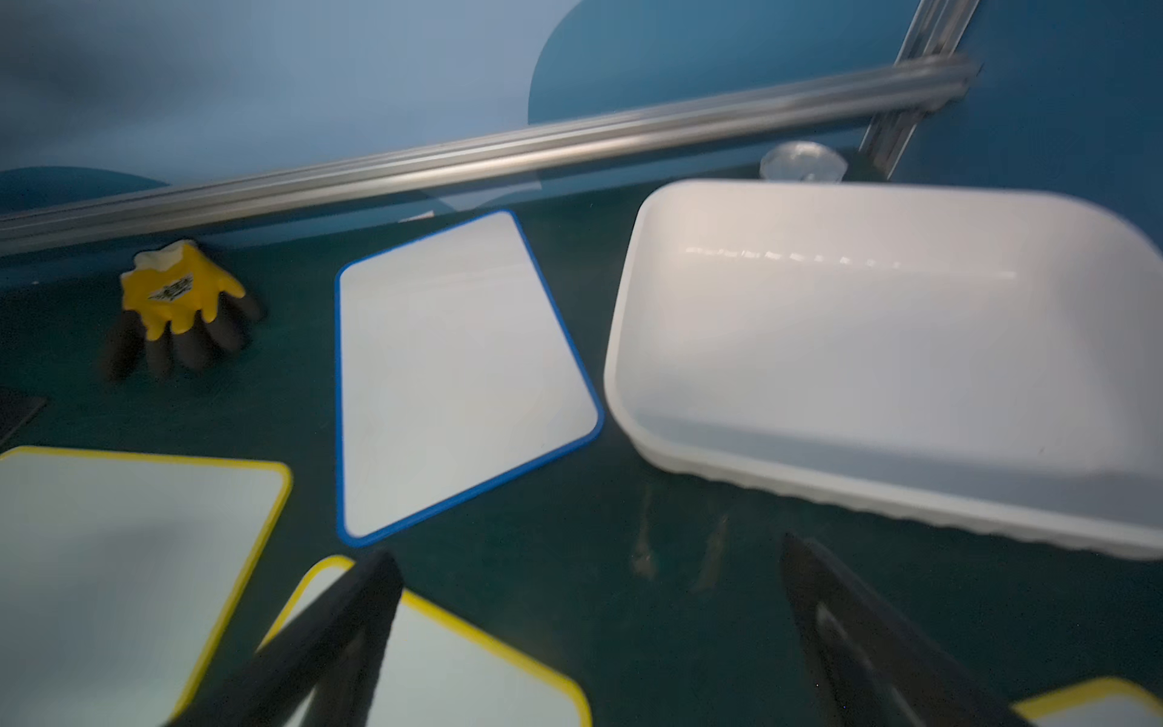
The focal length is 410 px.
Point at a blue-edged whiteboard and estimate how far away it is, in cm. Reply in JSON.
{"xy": [453, 377], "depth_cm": 37.6}
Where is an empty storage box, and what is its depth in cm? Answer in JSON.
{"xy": [881, 377], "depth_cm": 32.0}
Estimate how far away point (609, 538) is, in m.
0.28
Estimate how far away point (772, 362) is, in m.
0.34
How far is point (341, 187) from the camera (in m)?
0.44
